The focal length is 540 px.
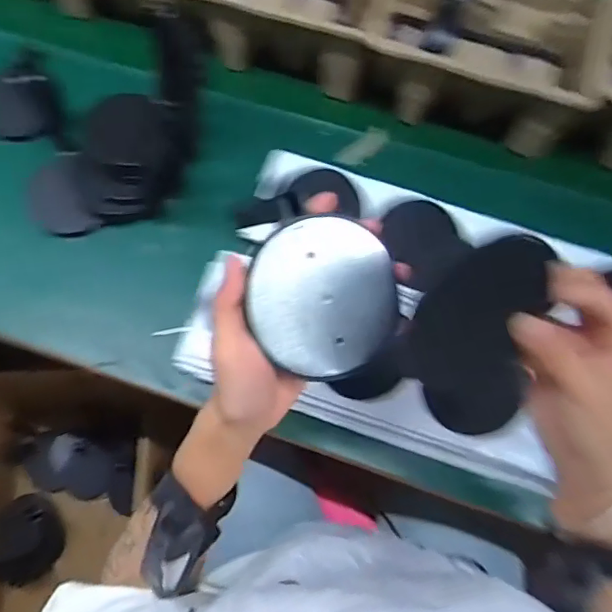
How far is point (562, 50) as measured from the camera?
1.906ft

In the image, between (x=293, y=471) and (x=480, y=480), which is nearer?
(x=480, y=480)

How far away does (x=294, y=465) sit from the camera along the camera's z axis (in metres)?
0.716

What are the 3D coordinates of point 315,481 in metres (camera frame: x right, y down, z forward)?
(0.012, 0.233, 0.713)

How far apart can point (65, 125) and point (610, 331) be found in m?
0.555

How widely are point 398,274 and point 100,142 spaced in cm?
39.7

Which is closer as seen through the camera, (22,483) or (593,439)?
(593,439)

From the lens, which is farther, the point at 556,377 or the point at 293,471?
the point at 293,471

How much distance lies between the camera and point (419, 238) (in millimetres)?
592

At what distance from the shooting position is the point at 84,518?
1.139 m

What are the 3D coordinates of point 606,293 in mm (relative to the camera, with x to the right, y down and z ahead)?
(170, -7, 319)

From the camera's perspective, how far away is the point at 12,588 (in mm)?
1020

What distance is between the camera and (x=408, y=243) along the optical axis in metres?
0.608

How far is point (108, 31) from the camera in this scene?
782mm

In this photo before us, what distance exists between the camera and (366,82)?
2.019ft

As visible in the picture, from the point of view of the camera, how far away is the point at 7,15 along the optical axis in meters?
0.785

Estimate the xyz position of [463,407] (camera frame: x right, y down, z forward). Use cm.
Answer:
(16.8, 11.1, 59.5)

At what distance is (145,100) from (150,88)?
0.53 inches

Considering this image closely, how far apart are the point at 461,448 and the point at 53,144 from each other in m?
0.525

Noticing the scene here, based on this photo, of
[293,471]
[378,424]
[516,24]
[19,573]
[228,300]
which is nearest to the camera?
[228,300]

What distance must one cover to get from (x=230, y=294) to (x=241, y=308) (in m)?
0.011

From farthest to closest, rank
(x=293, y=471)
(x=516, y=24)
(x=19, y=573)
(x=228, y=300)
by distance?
(x=19, y=573) → (x=293, y=471) → (x=516, y=24) → (x=228, y=300)

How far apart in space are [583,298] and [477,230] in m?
0.212
